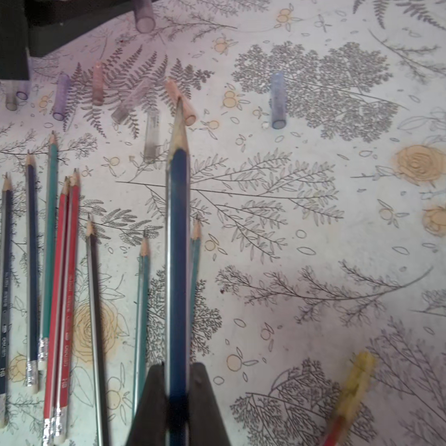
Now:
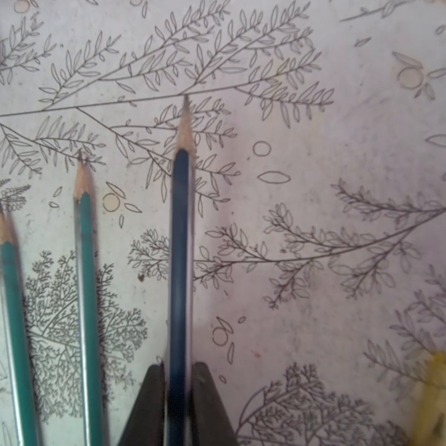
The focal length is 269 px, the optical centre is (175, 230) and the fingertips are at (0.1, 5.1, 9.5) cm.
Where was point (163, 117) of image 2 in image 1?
[246, 205]
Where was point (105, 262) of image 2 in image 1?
[201, 278]
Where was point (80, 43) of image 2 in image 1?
[204, 157]
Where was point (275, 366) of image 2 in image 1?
[297, 357]
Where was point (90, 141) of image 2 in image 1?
[202, 210]
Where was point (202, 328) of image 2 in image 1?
[255, 327]
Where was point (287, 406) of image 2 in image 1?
[301, 383]
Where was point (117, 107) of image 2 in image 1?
[221, 195]
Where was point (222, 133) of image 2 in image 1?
[279, 221]
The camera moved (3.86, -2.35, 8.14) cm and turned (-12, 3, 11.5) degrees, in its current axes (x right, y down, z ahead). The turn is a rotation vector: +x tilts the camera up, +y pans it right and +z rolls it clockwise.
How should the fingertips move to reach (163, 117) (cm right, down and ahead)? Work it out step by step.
Match in image 1: (246, 205)
Lens distortion: small
Corrected for the turn = (246, 205) rotated by (12, -3, -11.5) degrees = (222, 134)
Disparity in x = 222 - 163 = 59 px
Pixels from centre = 222 - 175 = 47 px
Depth = (focal length × move right - pixels from centre × move ahead) / disparity = (269 × 3.86 - 47 × 8.14) / 59 = (1038.34 - 382.58) / 59 = 655.76 / 59 = 11.1 cm
Right of the camera ≈ -0.5 cm
Down from the camera ≈ -4.3 cm
Offset = (right, down, depth) - fingertips = (-0.5, -4.3, 11.1) - (0.1, 5.1, 9.5) = (-0.6, -9.4, 1.6) cm
Would closing now pinch that exact spot? no
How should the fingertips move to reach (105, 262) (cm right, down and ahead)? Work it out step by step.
Match in image 1: (201, 278)
Lens distortion: small
Corrected for the turn = (201, 278) rotated by (12, -3, -11.5) degrees = (190, 217)
Disparity in x = 190 - 105 = 85 px
Pixels from centre = 190 - 175 = 15 px
Depth = (focal length × move right - pixels from centre × move ahead) / disparity = (269 × 3.86 - 15 × 8.14) / 85 = (1038.34 - 122.1) / 85 = 916.24 / 85 = 10.8 cm
Right of the camera = (x - centre x) × depth / focal length = (105 - 175) × 10.8 / 269 = -2.8 cm
Down from the camera = (y - centre y) × depth / focal length = (262 - 230) × 10.8 / 269 = 1.3 cm
Offset = (right, down, depth) - fingertips = (-2.8, 1.3, 10.8) - (0.1, 5.1, 9.5) = (-2.9, -3.8, 1.3) cm
Would closing now pinch that exact spot? no
